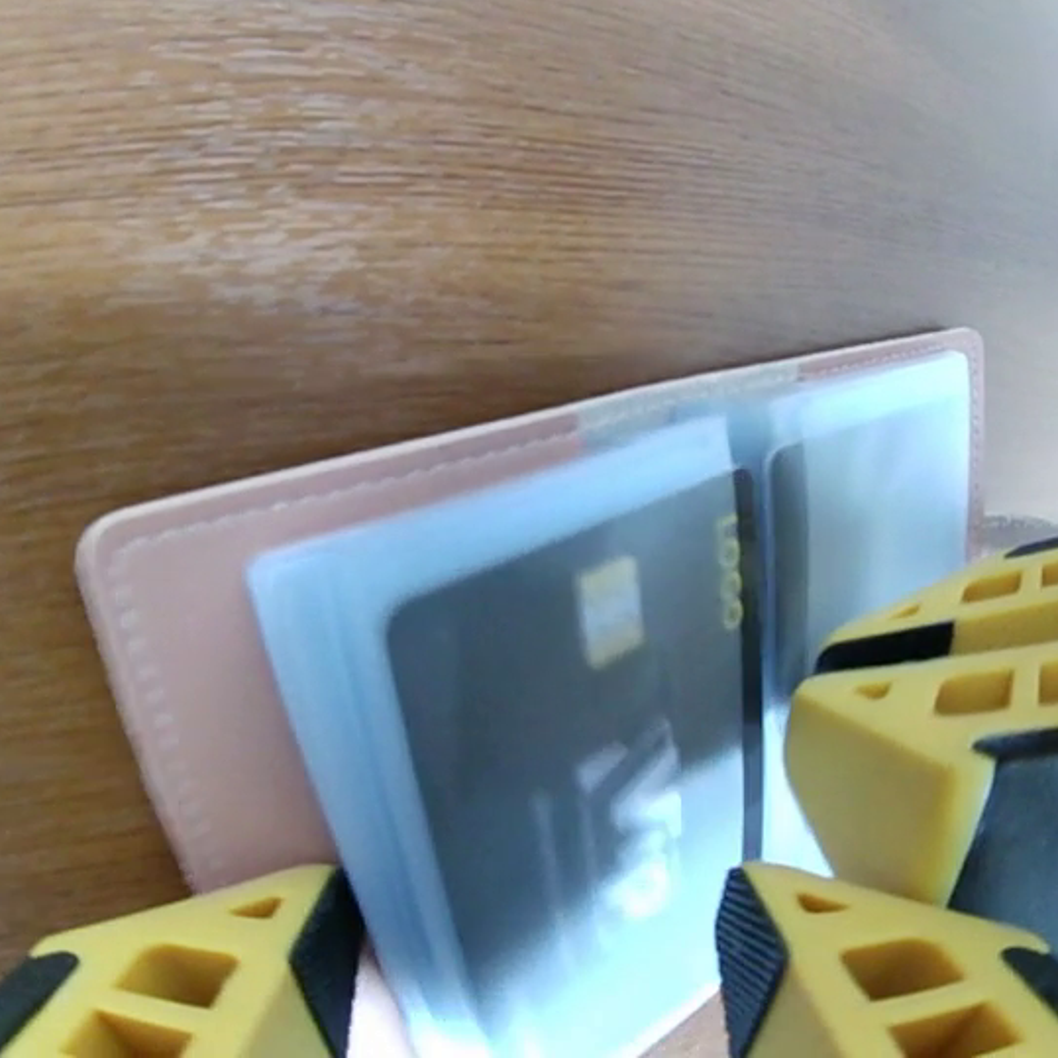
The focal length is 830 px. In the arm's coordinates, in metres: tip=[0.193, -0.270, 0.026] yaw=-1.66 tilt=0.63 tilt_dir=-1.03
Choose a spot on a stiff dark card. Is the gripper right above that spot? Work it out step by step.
Stiff dark card: at (587, 748)
Where the gripper would land: (533, 860)
Error right in the picture: about 0.009 m
Error up in the picture: about 0.014 m
Picture right, in the arm's axes = (cos(yaw), sin(yaw)) = (cos(-1.66), sin(-1.66)) = (-0.089, -0.996)
Picture up, in the arm's axes = (-sin(yaw), cos(yaw)) = (0.996, -0.089)
Move = error right * picture right + error up * picture up = 0.009 * (-0.089, -0.996) + 0.014 * (0.996, -0.089) = (0.013, -0.010) m
Goal = tip + move = (0.193, -0.270) + (0.013, -0.010) = (0.206, -0.280) m
Length of the move = sqrt(0.013^2 + (-0.010)^2) = 0.016 m
Lined up (within 0.02 m)? 0.016 < 0.02, so yes
